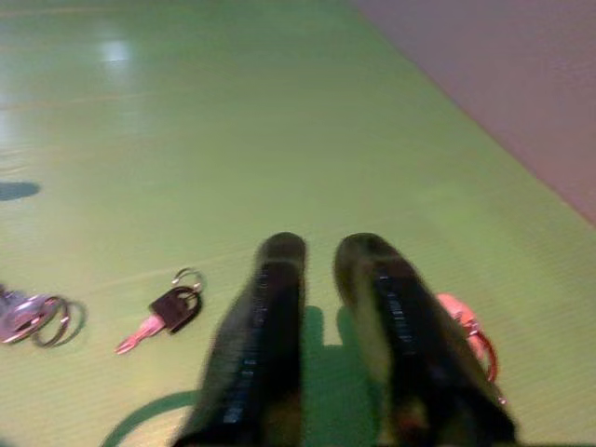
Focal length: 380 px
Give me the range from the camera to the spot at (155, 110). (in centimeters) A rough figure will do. about 28 cm
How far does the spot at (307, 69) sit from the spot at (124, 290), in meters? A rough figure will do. about 0.24 m
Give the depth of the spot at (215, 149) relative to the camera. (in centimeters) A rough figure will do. about 25 cm
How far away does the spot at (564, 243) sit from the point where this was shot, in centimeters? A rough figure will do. about 22 cm
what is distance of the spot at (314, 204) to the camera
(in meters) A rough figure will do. about 0.22 m
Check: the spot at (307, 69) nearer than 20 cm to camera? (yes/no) no
